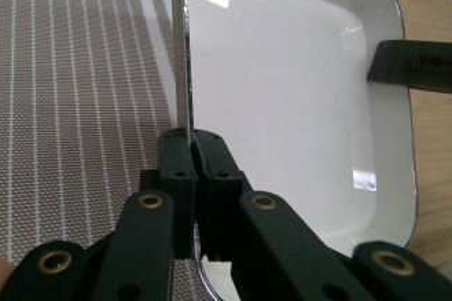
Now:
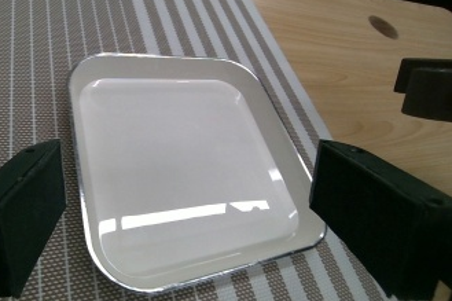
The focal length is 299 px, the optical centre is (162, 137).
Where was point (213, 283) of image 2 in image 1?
hidden
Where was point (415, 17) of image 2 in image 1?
out of view
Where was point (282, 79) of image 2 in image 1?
hidden
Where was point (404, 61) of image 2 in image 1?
hidden
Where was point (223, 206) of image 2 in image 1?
hidden
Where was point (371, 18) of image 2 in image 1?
out of view
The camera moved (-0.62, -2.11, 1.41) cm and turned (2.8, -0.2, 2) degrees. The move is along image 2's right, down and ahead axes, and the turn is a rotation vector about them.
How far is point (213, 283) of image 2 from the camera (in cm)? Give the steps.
In image 1: hidden, so can't triangulate
Depth ≈ 16.3 cm
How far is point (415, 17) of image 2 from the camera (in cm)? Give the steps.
In image 1: out of view, so can't triangulate
Depth ≈ 47.8 cm
